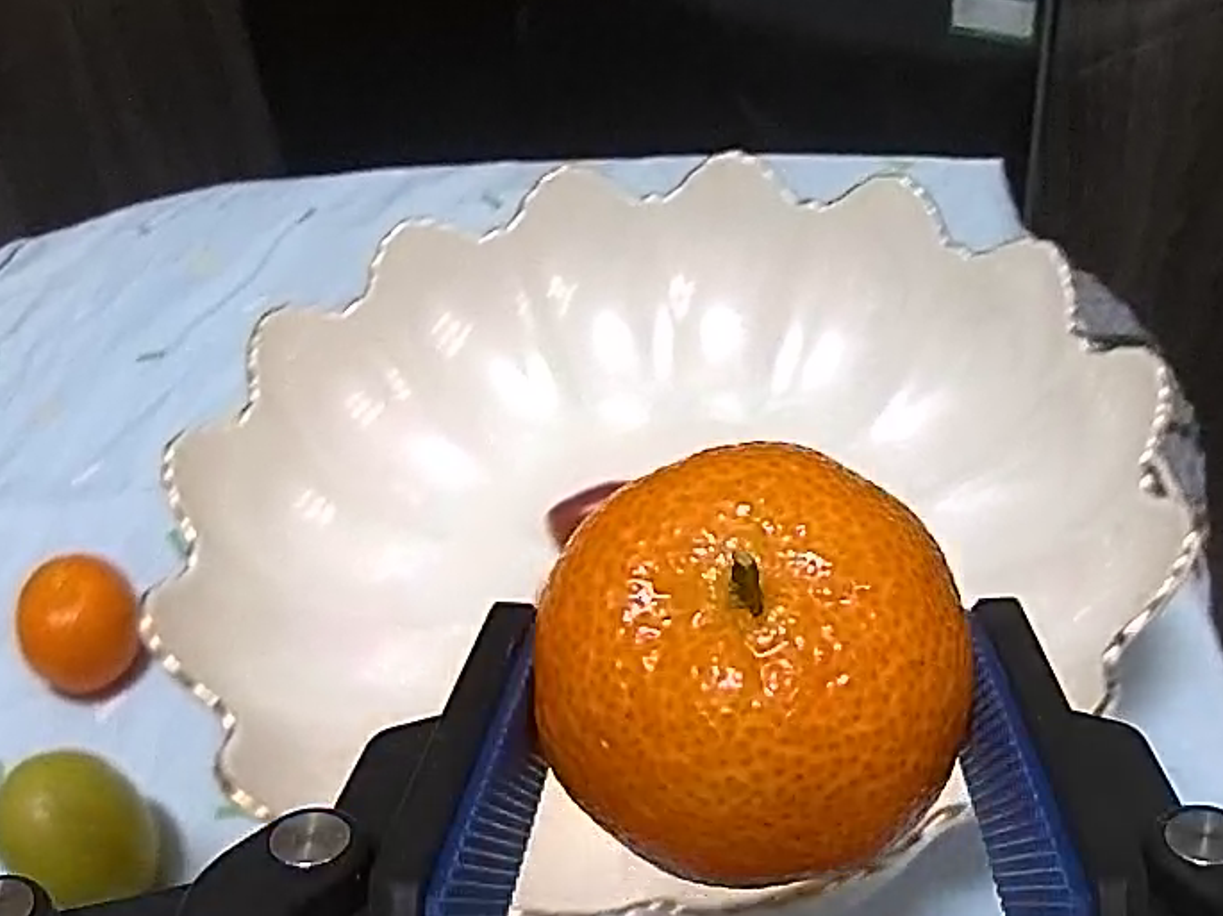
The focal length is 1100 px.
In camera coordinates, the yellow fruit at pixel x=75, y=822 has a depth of 223 mm.
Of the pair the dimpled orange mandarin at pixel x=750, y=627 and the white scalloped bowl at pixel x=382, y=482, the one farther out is the white scalloped bowl.
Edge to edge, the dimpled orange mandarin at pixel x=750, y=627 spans 42 mm.
